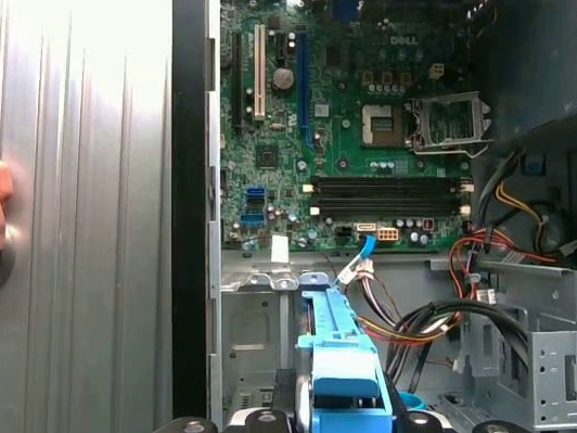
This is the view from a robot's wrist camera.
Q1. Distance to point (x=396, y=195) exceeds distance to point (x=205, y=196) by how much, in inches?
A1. 6.2 inches.

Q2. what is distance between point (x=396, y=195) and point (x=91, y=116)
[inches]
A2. 11.8 inches.

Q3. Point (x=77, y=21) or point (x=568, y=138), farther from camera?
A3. Point (x=77, y=21).

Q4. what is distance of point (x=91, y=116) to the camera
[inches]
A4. 16.3 inches.

